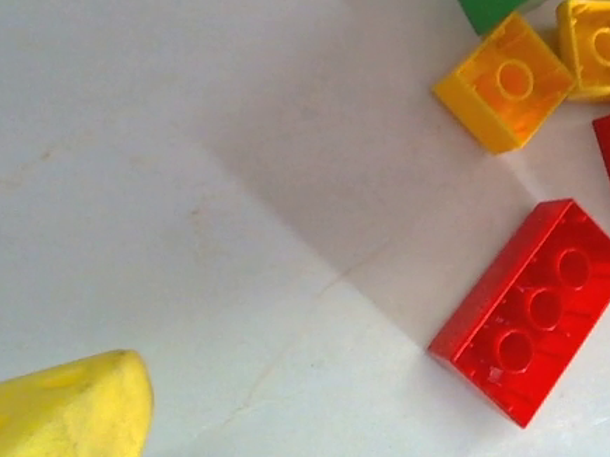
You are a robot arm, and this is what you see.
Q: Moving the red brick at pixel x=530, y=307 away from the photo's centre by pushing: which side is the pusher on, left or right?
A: left
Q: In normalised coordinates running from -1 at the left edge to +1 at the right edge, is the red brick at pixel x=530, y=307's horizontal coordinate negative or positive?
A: positive
